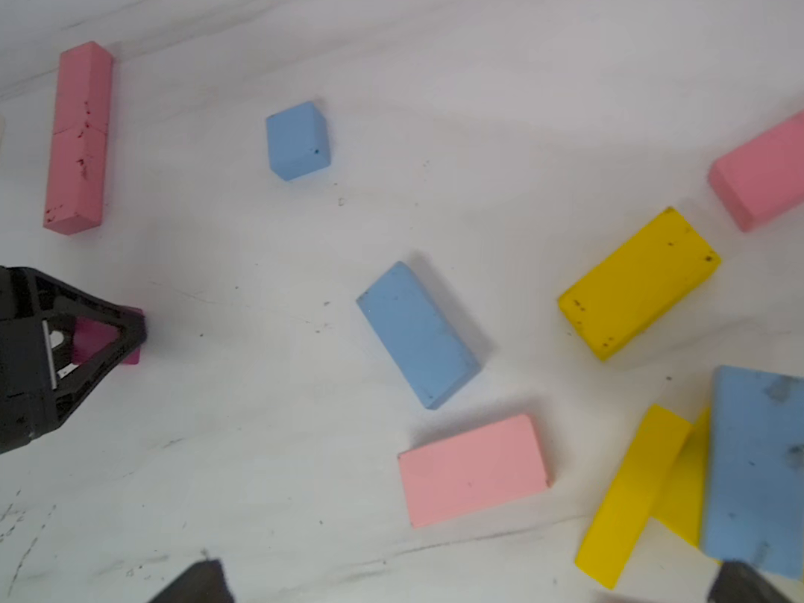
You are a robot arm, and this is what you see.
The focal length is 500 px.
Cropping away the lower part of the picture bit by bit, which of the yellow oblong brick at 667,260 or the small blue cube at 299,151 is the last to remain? the small blue cube
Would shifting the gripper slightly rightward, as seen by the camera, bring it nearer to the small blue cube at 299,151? no
